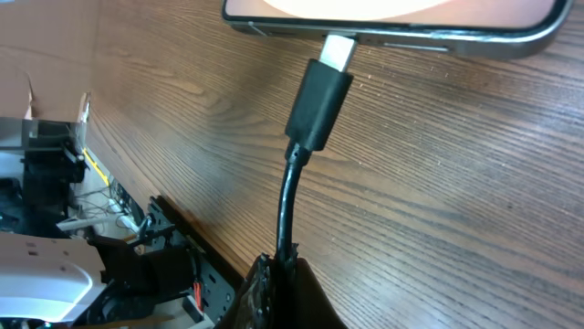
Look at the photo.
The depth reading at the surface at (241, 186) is 15.4 inches.
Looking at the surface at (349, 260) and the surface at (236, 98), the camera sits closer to the surface at (349, 260).
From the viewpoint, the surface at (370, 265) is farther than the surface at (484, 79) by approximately 2.3 inches.
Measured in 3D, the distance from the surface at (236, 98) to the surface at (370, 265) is 10.2 inches.
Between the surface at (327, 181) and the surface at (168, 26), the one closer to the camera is the surface at (327, 181).
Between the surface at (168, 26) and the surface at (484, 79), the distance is 18.8 inches.
